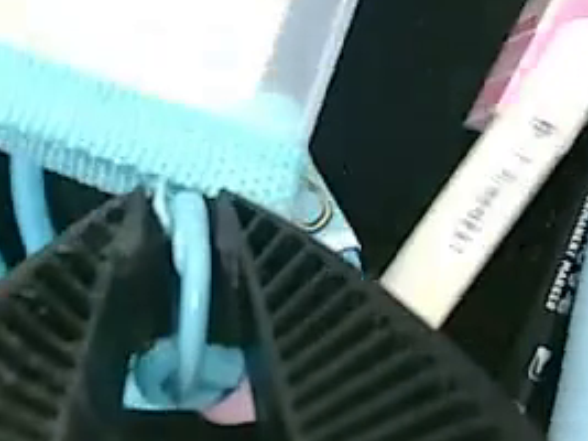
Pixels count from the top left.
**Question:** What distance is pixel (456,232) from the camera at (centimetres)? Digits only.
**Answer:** 17.4

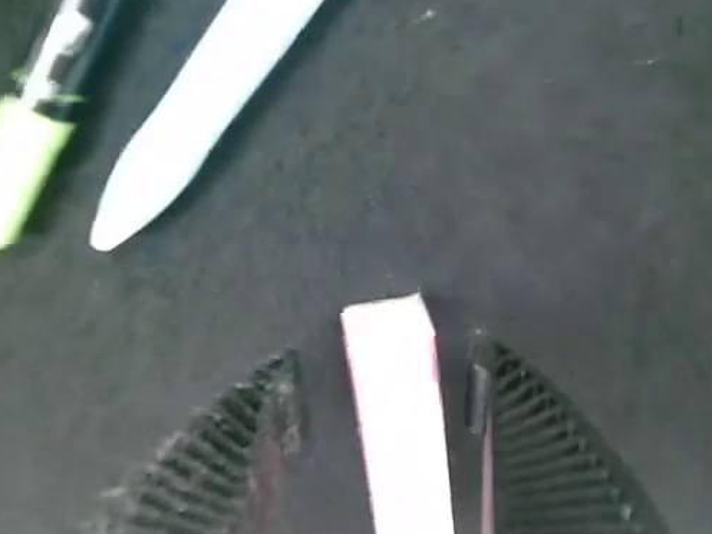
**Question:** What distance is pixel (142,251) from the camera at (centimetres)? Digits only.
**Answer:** 12.5

